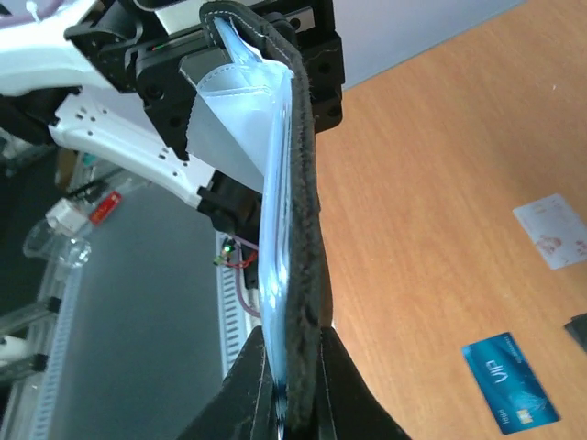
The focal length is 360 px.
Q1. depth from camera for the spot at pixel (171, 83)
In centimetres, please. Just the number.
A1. 15.9

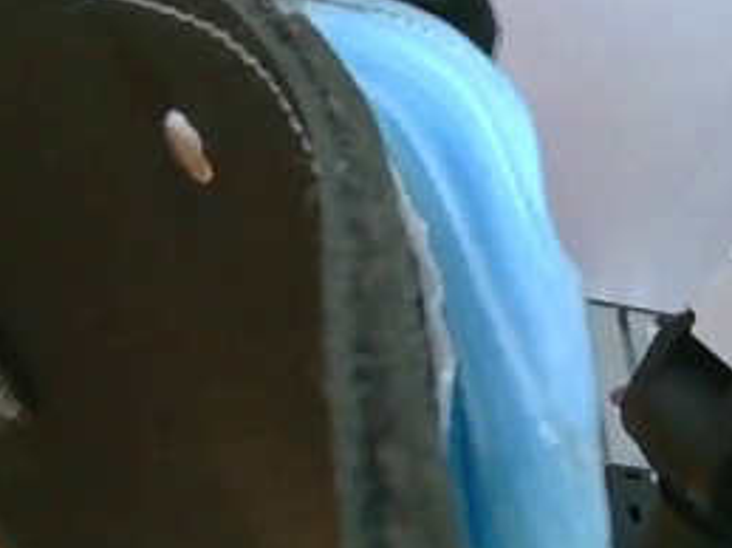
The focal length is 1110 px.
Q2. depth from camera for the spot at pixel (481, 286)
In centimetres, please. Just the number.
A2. 8.3

